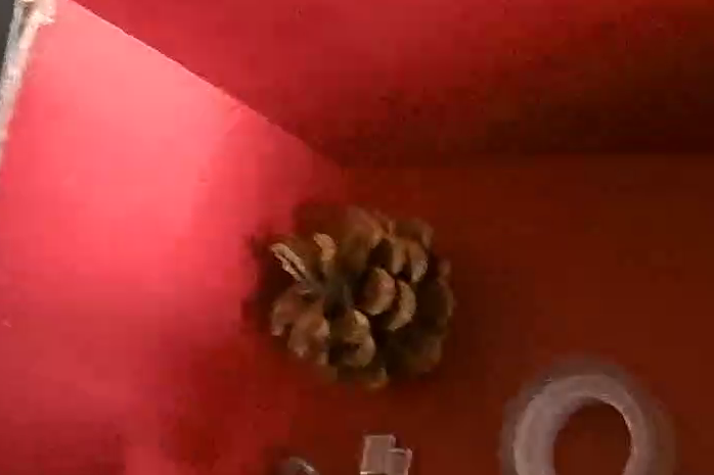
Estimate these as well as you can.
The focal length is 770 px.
Q1. how wide is the pine cone, more than 0.02 metres? Answer yes or no.
A1. Yes.

Q2. what's the real distance the pine cone seen at [367, 307] to the tape roll seen at [572, 385]
No need to be exact. Reply in plain English.
A2. Best guess: 0.06 metres.

